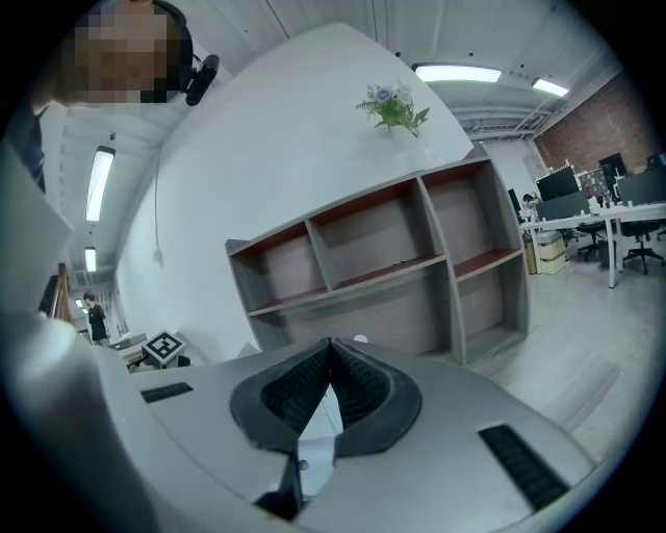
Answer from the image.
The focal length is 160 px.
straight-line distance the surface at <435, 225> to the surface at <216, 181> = 97.3cm
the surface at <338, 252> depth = 53.2cm
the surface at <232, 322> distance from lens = 67.6cm
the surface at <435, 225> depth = 33.9cm
